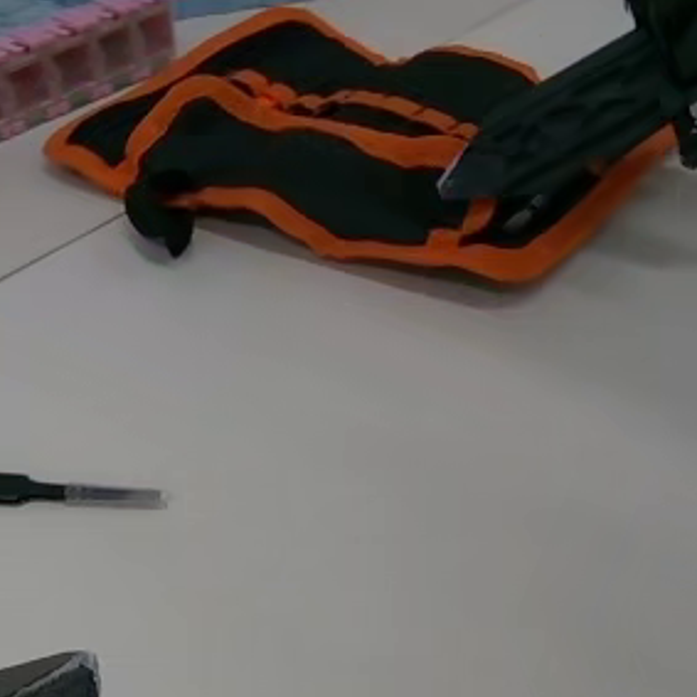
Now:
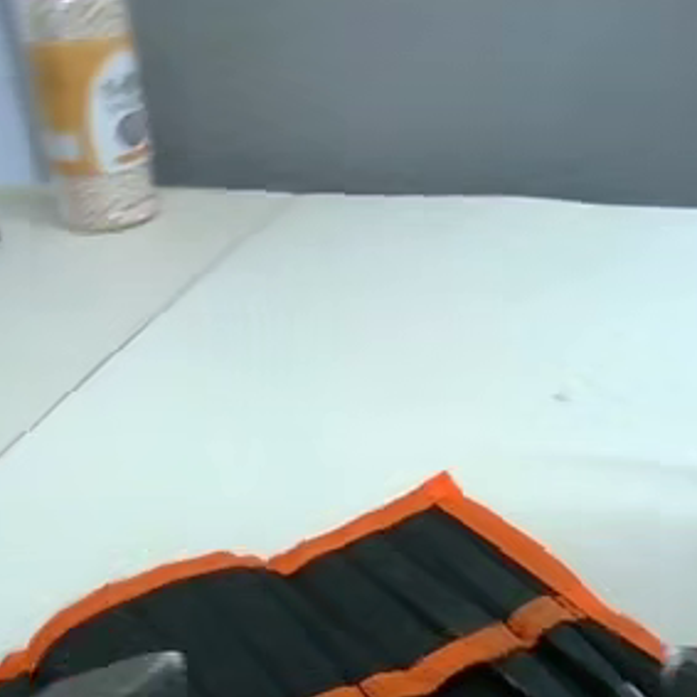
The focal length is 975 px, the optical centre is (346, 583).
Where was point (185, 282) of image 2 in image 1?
out of view
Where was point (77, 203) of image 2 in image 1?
out of view
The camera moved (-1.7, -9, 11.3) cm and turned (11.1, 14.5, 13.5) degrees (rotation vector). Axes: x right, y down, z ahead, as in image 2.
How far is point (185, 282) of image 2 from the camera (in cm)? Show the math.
Match in image 1: out of view, so can't triangulate
Depth by eye ≈ 50.7 cm
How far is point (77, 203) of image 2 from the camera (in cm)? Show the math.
Match in image 1: out of view, so can't triangulate
Depth by eye ≈ 57.6 cm
